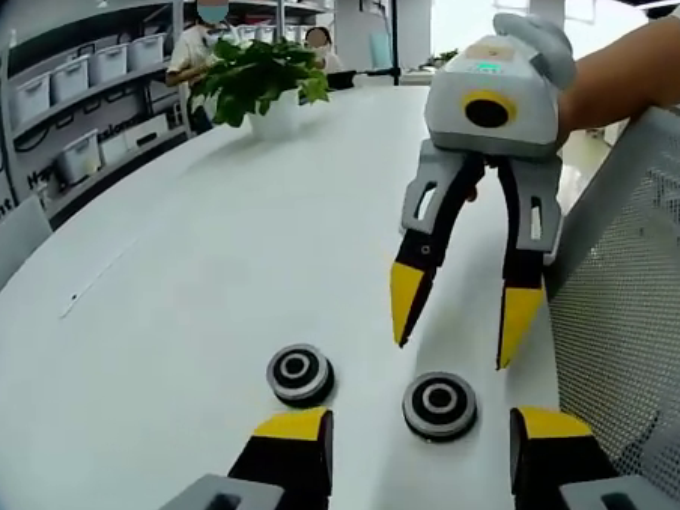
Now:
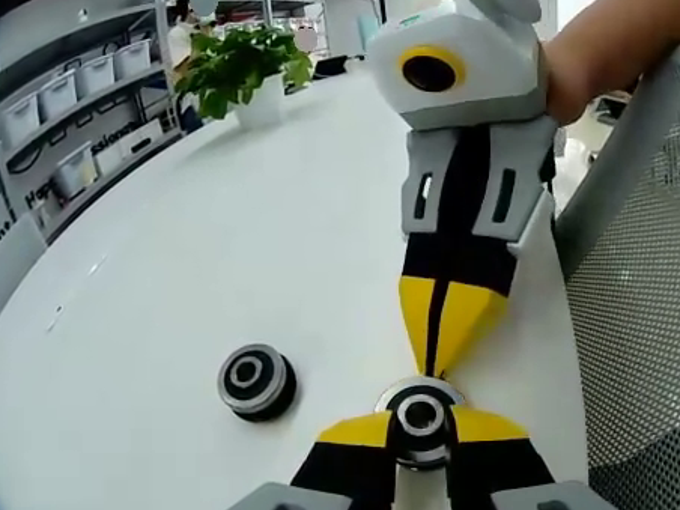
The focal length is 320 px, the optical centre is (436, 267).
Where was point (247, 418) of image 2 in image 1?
[293, 404]
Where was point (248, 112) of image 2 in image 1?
[264, 122]
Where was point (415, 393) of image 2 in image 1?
[436, 382]
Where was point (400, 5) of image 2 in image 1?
[411, 23]
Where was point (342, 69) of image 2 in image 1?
[350, 84]
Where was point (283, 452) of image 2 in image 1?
hidden
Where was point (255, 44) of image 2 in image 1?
[276, 58]
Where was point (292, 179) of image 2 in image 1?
[313, 197]
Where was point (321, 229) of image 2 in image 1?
[346, 247]
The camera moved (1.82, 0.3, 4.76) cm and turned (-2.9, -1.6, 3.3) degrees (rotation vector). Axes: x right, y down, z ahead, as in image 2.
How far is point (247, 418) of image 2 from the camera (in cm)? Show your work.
In image 1: (293, 404)
Lens distortion: too large to triangulate
Estimated depth ≈ 13.3 cm
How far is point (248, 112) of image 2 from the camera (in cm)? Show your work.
In image 1: (264, 122)
Lens distortion: too large to triangulate
Estimated depth ≈ 62.4 cm
